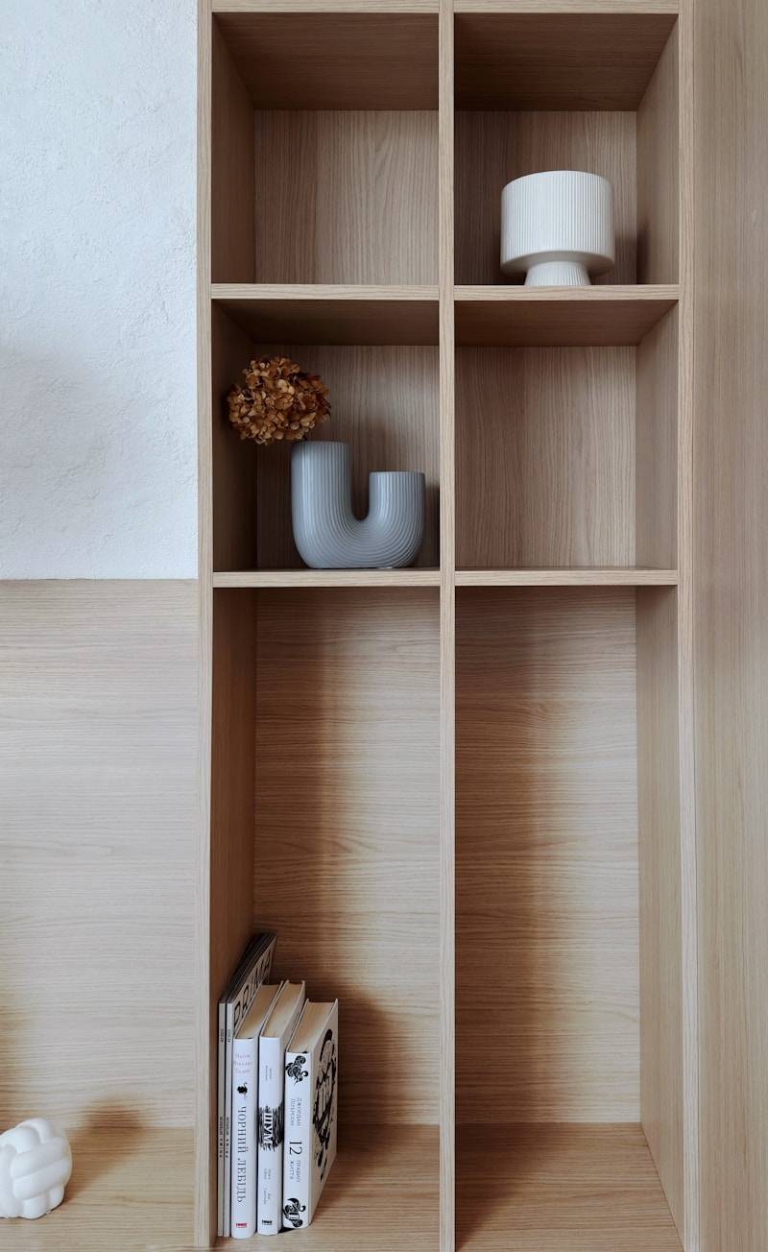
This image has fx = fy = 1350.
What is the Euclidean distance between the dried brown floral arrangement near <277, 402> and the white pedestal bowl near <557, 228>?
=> 0.37 meters
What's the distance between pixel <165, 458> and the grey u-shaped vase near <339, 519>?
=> 0.27 meters
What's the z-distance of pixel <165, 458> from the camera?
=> 1.67 meters
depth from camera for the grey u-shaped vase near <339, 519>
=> 1.54 meters
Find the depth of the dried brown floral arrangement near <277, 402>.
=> 1.49 meters
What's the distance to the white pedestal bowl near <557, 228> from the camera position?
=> 1.50 meters
